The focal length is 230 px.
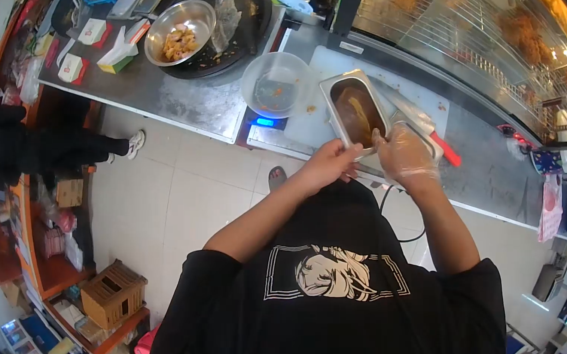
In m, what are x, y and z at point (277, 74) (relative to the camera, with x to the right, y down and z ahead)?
(-0.018, -0.267, 0.566)

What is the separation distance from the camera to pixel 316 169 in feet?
1.354

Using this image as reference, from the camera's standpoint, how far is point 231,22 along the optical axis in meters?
0.476

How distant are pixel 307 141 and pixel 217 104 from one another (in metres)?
0.267

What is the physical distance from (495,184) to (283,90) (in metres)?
0.766

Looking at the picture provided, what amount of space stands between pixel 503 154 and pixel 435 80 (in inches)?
14.87

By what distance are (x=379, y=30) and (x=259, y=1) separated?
13.41 inches

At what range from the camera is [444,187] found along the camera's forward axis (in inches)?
21.85

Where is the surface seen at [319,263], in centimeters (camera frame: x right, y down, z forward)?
(4.1, 10.3, 26.0)

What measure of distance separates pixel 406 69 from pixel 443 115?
0.586 ft

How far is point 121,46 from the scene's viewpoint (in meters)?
0.543

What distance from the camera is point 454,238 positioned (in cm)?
29.1

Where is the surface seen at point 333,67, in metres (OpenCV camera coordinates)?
(0.132, -0.298, 0.568)

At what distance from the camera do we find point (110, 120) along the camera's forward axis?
1378 mm

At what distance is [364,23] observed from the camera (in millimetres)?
437

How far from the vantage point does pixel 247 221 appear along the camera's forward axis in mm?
392

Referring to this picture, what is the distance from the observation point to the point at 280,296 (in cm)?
21.3

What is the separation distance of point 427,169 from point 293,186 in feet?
0.765
